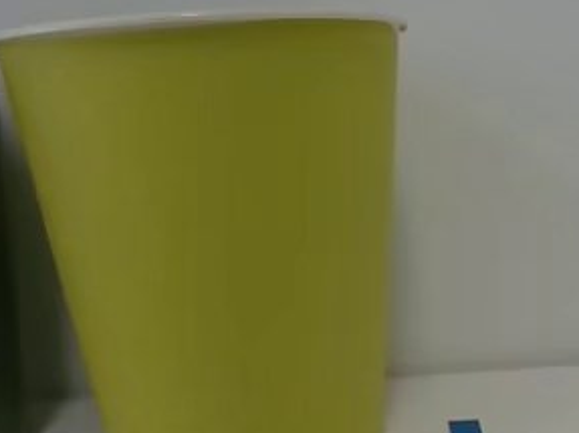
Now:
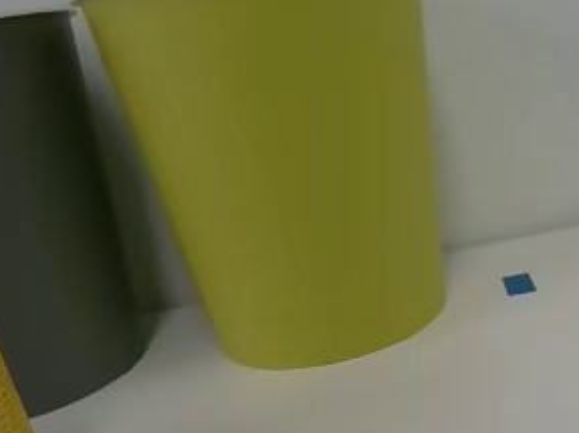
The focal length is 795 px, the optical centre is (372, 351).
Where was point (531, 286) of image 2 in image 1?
out of view
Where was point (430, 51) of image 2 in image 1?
[402, 159]
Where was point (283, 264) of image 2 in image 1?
[196, 383]
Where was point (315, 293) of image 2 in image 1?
[230, 420]
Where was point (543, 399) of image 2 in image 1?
out of view
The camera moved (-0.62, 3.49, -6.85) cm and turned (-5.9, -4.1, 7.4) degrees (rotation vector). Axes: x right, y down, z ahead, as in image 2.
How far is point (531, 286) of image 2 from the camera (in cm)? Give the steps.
Same point in image 1: out of view, so can't triangulate
Estimated depth ~ 52.7 cm
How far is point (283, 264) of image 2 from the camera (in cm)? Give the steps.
Same point in image 1: (196, 383)
Lens distortion: small
With the camera's turn undone = (196, 383) rotated by (5.9, 4.1, -7.4) degrees = (255, 320)
Disparity in y = 320 - 264 = 56 px
Pixels from centre = 320 - 351 = -31 px
Depth = (focal length * move down - pixels from centre * move ahead) / disparity = (795 * 3.49 - (-31) * (-6.85)) / 56 = (2774.55 - 212.35) / 56 = 2562.2 / 56 = 45.8 cm
